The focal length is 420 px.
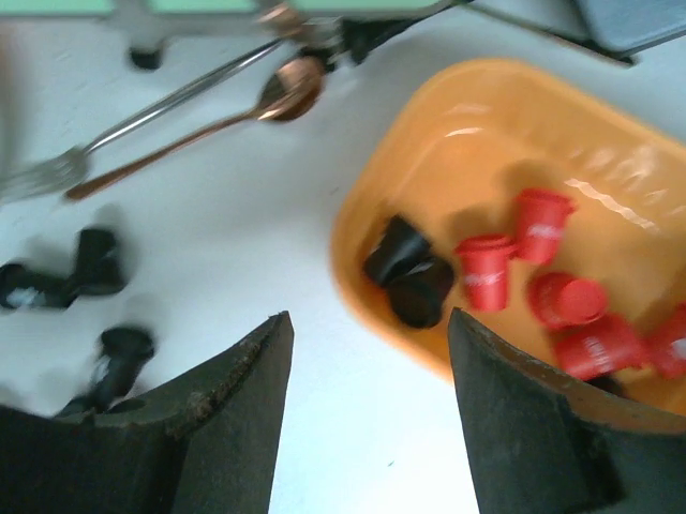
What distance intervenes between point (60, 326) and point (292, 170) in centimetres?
20.3

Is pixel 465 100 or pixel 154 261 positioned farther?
pixel 154 261

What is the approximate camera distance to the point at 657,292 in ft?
0.864

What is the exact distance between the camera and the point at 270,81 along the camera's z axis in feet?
0.961

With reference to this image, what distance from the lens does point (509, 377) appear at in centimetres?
8.6

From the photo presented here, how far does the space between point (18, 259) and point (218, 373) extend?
0.308 meters

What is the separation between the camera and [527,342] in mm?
267

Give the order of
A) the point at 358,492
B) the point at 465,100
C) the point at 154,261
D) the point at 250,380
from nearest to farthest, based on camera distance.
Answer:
the point at 250,380
the point at 465,100
the point at 358,492
the point at 154,261

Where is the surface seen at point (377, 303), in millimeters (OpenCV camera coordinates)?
(20, 27, 254)

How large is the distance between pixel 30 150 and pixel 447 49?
317 millimetres

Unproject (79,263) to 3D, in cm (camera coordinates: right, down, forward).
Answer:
(-17.4, 0.3, 27.4)

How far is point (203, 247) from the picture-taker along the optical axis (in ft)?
0.972

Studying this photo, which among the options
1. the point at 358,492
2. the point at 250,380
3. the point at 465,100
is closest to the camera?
the point at 250,380

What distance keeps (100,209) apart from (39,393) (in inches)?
5.52

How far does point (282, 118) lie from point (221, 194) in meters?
0.069

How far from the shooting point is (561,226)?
0.248 metres

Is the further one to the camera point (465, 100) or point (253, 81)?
point (253, 81)

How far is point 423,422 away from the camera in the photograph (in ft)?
0.893

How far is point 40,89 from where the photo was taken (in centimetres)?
31.8

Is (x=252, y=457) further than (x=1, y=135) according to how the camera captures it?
No

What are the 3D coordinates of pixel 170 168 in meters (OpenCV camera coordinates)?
(-0.126, -0.065, 0.303)

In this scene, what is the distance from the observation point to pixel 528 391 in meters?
0.076

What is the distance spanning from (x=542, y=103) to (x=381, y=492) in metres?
0.258
